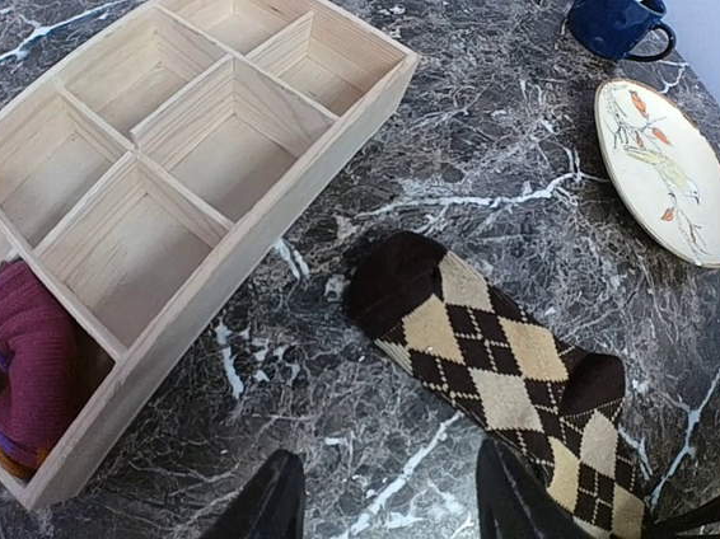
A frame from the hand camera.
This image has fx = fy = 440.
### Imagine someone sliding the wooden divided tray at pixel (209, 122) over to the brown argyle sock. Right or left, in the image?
Right.

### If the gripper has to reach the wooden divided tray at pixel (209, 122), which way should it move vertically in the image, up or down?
Up.

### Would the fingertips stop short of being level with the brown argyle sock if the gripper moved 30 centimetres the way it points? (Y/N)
N.

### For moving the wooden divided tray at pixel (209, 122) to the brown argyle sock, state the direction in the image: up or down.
Down.

